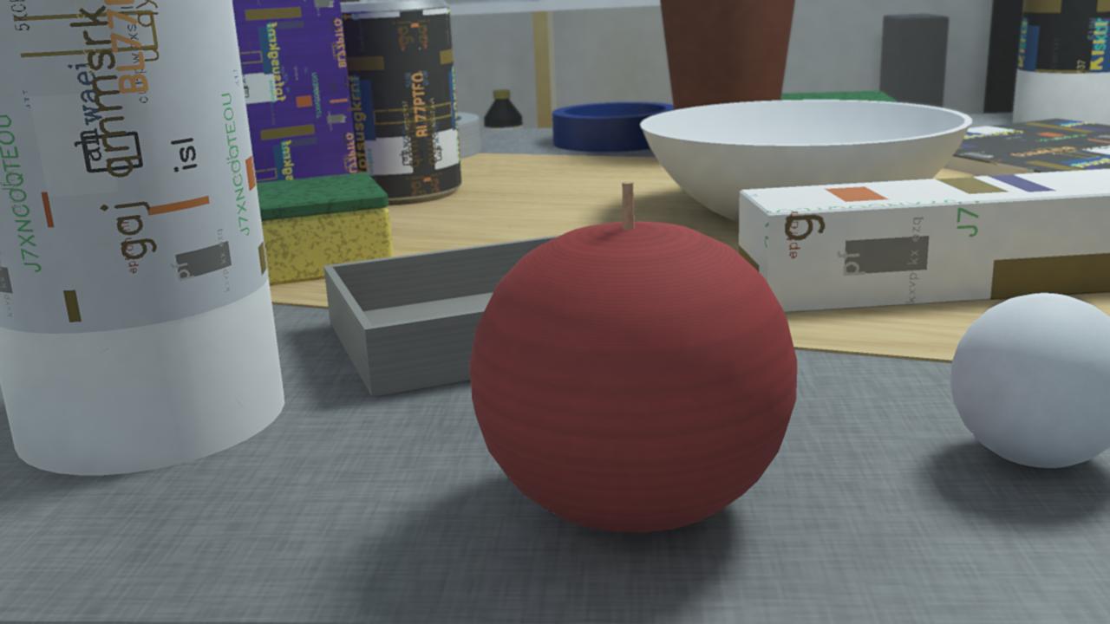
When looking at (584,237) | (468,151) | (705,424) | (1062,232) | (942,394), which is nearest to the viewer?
(705,424)

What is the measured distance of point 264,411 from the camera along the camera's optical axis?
0.987 feet

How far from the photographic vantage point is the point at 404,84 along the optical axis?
565mm

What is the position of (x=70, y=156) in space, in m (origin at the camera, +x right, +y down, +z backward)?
(-0.117, -0.038, -0.250)

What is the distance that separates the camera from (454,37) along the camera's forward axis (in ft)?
14.04

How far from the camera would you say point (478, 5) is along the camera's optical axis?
1693 mm

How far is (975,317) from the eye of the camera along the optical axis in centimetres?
36.3

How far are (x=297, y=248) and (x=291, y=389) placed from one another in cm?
12.2

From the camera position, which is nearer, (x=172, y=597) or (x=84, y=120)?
(x=172, y=597)

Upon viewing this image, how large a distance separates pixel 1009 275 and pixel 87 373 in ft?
1.01

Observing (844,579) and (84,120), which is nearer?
(844,579)

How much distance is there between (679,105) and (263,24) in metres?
0.28

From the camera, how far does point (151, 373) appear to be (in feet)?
0.89

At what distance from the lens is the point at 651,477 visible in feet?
0.68

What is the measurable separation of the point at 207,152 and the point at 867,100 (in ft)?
1.96

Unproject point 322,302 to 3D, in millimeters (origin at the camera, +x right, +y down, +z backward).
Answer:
(-93, -4, -415)

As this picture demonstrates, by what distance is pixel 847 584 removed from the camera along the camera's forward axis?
21.3 centimetres
